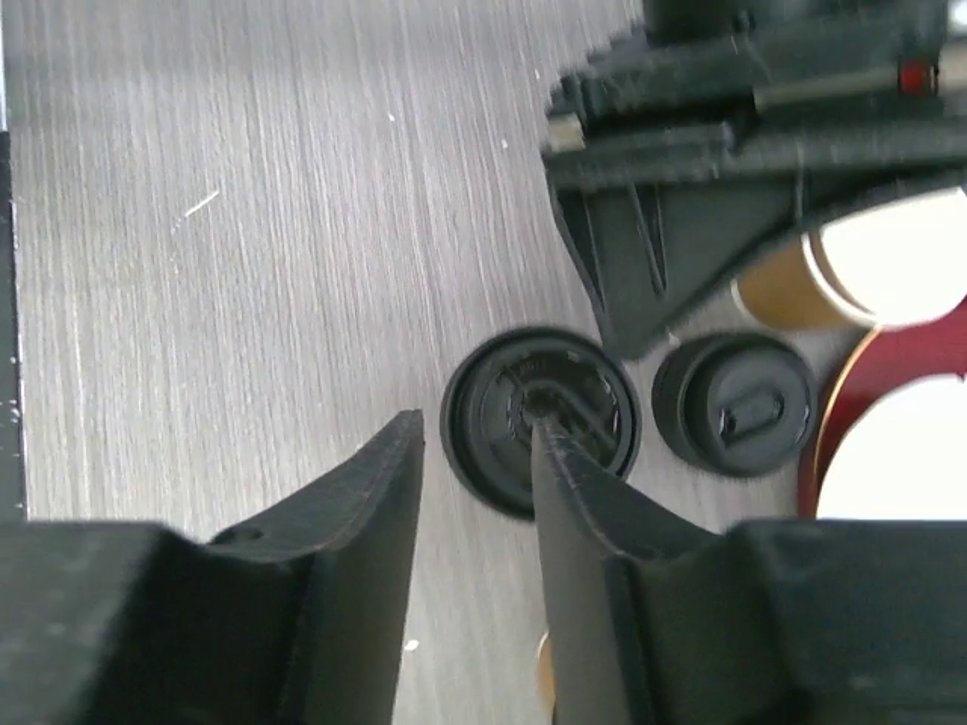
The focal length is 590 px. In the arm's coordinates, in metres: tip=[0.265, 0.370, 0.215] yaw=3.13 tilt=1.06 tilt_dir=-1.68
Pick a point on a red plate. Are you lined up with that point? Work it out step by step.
Red plate: at (887, 361)
Where the gripper would land if lowered vertically: (421, 453)
Error right in the picture ≈ 0.308 m
Error up in the picture ≈ 0.064 m
Picture right, in the arm's axes = (cos(yaw), sin(yaw)) = (cos(3.13), sin(3.13)) = (-1.000, 0.012)
Picture up, in the arm's axes = (-sin(yaw), cos(yaw)) = (-0.012, -1.000)
Move = error right × picture right + error up × picture up = 0.308 × (-1.000, 0.012) + 0.064 × (-0.012, -1.000) = (-0.309, -0.060) m
Goal = tip + move = (0.265, 0.370) + (-0.309, -0.060) = (-0.044, 0.310) m
Distance to move = √((-0.309)² + (-0.060)²) = 0.315 m
Lined up (within 0.02 m)? 0.315 ≥ 0.02, so no
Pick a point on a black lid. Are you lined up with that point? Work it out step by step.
Black lid: at (532, 373)
Where the gripper would land if lowered vertically: (421, 453)
Error right in the picture ≈ 0.040 m
Error up in the picture ≈ 0.031 m
Picture right, in the arm's axes = (cos(yaw), sin(yaw)) = (cos(3.13), sin(3.13)) = (-1.000, 0.012)
Picture up, in the arm's axes = (-sin(yaw), cos(yaw)) = (-0.012, -1.000)
Move = error right × picture right + error up × picture up = 0.040 × (-1.000, 0.012) + 0.031 × (-0.012, -1.000) = (-0.040, -0.031) m
Goal = tip + move = (0.265, 0.370) + (-0.040, -0.031) = (0.225, 0.339) m
Distance to move = √((-0.040)² + (-0.031)²) = 0.051 m
Lined up (within 0.02 m)? 0.051 ≥ 0.02, so no
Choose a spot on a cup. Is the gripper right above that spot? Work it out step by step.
Cup: at (887, 265)
Where the gripper would land if lowered vertically: (421, 453)
Error right in the picture ≈ 0.217 m
Error up in the picture ≈ 0.091 m
Picture right, in the arm's axes = (cos(yaw), sin(yaw)) = (cos(3.13), sin(3.13)) = (-1.000, 0.012)
Picture up, in the arm's axes = (-sin(yaw), cos(yaw)) = (-0.012, -1.000)
Move = error right × picture right + error up × picture up = 0.217 × (-1.000, 0.012) + 0.091 × (-0.012, -1.000) = (-0.218, -0.088) m
Goal = tip + move = (0.265, 0.370) + (-0.218, -0.088) = (0.047, 0.282) m
Distance to move = √((-0.218)² + (-0.088)²) = 0.235 m
Lined up (within 0.02 m)? 0.235 ≥ 0.02, so no
